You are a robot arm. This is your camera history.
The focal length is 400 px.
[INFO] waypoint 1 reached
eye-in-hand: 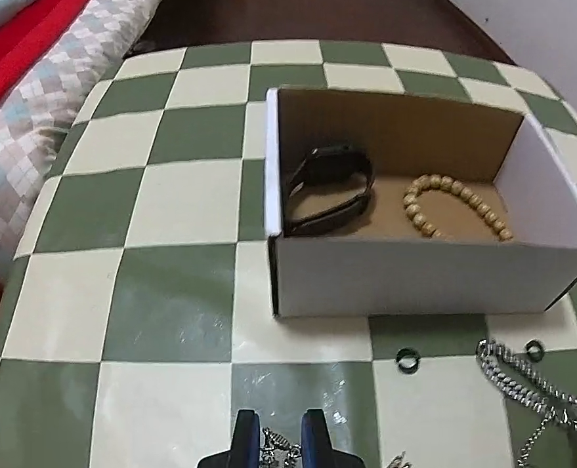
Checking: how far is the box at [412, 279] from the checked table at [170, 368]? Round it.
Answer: 0.14 m
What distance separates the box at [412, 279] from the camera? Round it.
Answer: 0.19 m
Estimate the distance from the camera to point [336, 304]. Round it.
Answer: 0.21 m
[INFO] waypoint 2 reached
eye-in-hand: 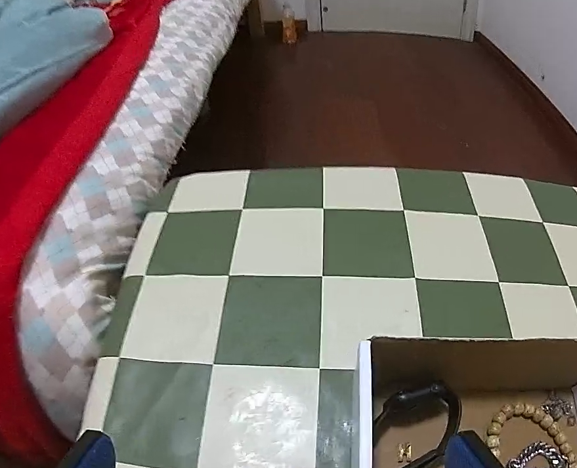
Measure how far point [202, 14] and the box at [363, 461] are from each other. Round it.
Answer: 1.05 m
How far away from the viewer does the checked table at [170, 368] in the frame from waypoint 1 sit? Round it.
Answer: 0.20 m
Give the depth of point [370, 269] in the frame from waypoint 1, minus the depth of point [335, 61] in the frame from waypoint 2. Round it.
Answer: -1.56 m
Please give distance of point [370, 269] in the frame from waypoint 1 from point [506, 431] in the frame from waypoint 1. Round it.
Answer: 0.12 m
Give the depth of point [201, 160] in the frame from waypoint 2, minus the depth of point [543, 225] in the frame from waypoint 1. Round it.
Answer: 1.01 m
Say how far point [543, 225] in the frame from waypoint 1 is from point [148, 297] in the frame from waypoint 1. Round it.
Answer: 0.26 m
